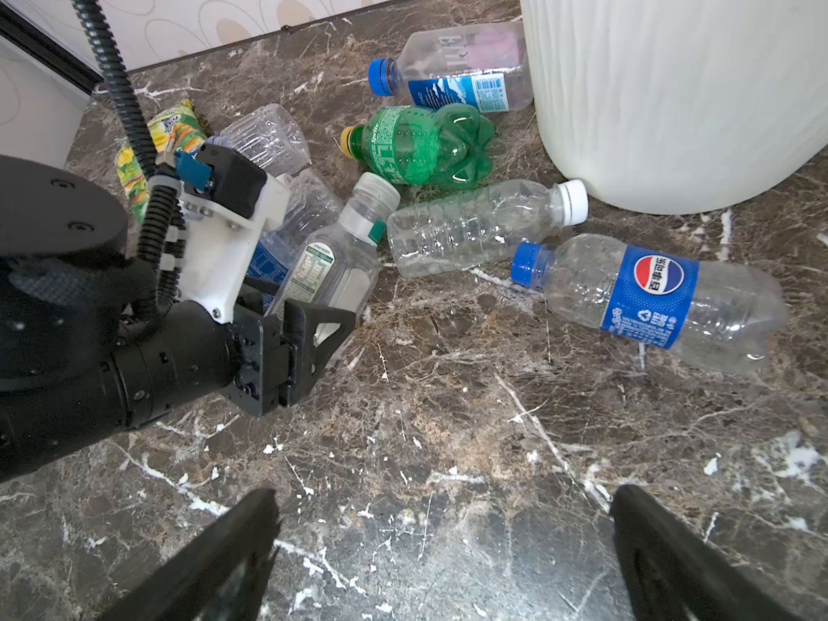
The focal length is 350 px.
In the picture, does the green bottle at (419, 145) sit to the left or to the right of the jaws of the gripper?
left
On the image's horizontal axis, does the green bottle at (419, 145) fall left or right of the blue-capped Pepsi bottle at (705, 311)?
left
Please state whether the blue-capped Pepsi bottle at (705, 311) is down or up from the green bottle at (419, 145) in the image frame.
down
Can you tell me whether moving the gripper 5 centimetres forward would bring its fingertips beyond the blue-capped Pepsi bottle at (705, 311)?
nope
